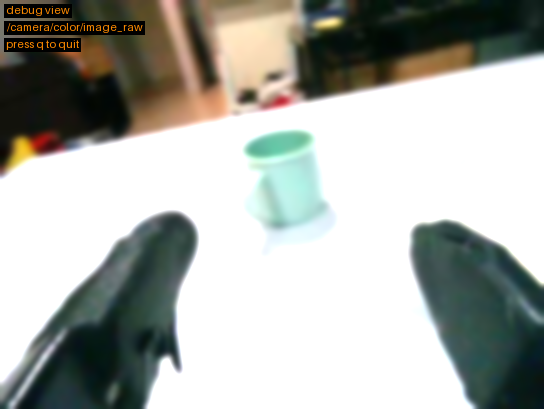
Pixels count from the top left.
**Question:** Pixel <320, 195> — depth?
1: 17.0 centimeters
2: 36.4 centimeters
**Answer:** 2

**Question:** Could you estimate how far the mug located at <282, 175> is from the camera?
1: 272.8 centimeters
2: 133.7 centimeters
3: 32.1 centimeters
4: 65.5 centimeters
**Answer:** 3

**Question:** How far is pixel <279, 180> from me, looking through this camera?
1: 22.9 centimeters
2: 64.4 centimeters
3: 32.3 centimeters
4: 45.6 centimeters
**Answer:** 3

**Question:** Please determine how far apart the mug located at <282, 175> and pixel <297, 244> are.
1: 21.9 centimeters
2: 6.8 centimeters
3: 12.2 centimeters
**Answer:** 2

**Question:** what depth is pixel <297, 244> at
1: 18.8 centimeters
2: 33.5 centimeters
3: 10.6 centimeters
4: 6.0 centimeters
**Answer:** 2

